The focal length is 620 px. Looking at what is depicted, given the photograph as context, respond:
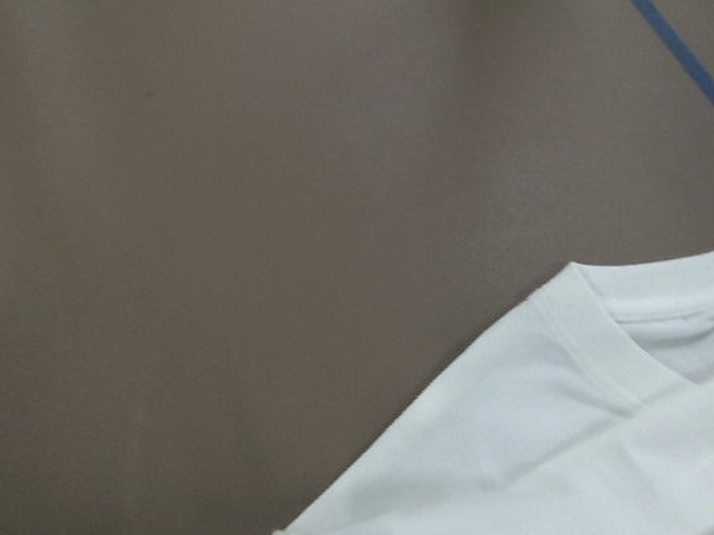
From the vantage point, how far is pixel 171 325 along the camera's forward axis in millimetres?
279

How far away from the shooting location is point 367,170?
314 mm

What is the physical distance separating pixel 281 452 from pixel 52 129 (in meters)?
0.213

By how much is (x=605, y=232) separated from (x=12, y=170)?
0.973 ft

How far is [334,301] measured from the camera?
282 millimetres

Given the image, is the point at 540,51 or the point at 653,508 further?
the point at 540,51

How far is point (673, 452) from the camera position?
247 mm

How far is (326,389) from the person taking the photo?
0.264 meters

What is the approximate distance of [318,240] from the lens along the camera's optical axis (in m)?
0.296

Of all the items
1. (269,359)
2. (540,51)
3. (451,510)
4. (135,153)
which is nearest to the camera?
(451,510)

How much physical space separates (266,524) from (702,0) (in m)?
0.363

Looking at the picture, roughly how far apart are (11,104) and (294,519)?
0.876 ft

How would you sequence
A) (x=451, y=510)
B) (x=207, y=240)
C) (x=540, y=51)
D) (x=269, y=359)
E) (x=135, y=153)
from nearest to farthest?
(x=451, y=510)
(x=269, y=359)
(x=207, y=240)
(x=135, y=153)
(x=540, y=51)

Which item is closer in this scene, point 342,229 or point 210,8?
point 342,229

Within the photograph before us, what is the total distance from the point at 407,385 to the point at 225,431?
79 mm

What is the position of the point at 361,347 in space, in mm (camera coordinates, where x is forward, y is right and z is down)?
(272, 2, 35)

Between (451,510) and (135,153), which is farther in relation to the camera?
(135,153)

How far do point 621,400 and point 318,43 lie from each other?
0.795 ft

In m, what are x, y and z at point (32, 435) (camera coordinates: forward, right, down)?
(0.258, -0.137, 0.071)

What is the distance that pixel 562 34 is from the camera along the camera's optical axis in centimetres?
35.1

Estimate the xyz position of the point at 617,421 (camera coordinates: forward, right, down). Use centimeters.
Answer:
(25.4, 10.6, 6.3)

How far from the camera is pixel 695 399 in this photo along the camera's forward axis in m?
0.257

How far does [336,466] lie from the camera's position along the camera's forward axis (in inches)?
9.85
